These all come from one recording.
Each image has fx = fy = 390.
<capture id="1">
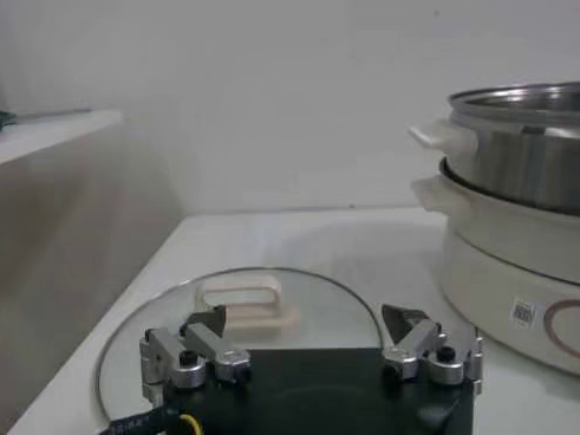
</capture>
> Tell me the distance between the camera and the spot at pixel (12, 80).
722 millimetres
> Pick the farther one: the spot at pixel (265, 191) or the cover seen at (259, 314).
the spot at pixel (265, 191)
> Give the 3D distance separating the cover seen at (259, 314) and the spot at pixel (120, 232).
552 millimetres
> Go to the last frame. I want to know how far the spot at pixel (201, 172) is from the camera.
759 millimetres
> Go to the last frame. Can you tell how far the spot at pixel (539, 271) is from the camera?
319 millimetres
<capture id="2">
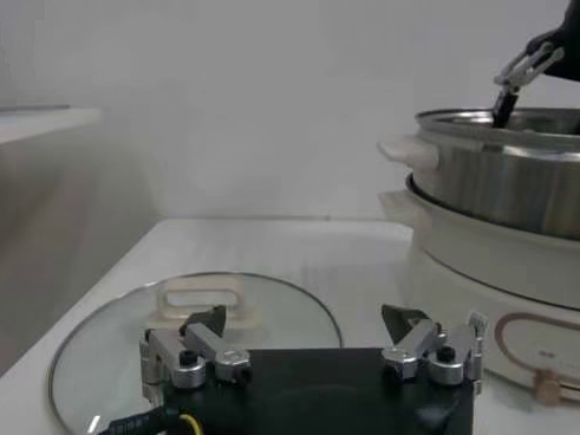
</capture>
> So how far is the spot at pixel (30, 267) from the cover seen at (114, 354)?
616 millimetres
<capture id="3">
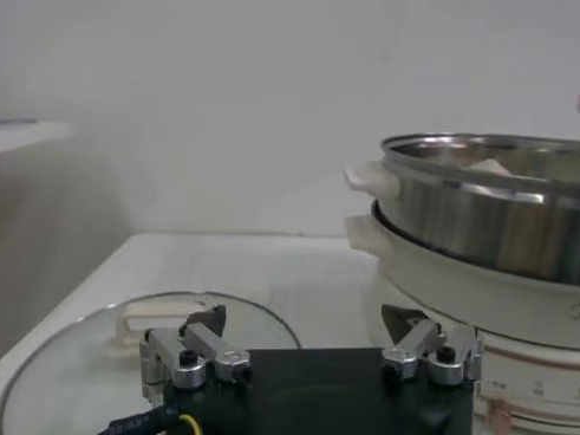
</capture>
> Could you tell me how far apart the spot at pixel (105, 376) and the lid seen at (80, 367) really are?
31 millimetres
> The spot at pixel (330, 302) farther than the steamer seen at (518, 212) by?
252 millimetres
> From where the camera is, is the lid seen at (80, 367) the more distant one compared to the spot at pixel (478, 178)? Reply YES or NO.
YES
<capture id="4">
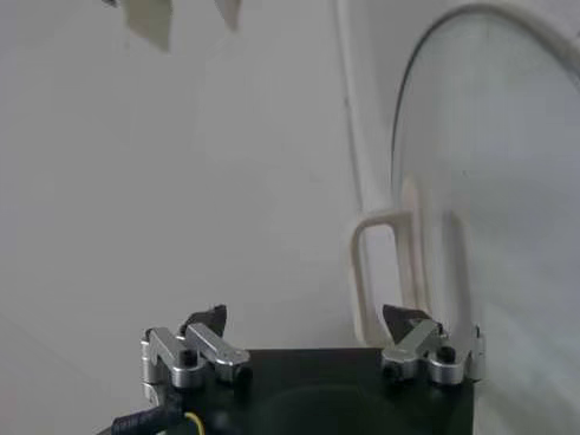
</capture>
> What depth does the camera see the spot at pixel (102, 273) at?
644 millimetres
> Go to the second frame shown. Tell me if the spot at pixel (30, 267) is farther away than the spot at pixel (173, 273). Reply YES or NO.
YES
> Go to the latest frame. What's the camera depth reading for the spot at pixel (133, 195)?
625 millimetres
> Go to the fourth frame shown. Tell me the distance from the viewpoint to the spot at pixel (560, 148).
163 millimetres
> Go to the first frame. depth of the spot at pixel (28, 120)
547 millimetres
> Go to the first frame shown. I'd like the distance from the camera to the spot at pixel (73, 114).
596 millimetres
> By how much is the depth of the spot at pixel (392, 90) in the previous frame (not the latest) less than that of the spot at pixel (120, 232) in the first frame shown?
146 millimetres
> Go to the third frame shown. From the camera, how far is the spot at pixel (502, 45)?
652 millimetres
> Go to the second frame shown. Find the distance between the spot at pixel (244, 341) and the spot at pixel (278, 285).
119 millimetres
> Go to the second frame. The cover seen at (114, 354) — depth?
389 millimetres
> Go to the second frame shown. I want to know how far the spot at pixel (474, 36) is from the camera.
646 millimetres
